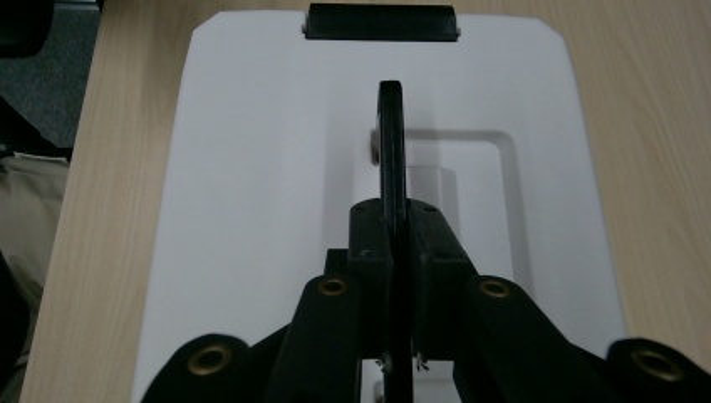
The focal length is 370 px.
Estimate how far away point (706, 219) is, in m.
0.30
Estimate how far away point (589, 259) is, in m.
0.15
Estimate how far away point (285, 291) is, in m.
0.12
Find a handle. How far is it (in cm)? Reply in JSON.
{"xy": [389, 151], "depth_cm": 10.0}
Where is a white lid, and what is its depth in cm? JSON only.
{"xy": [252, 168], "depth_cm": 14.7}
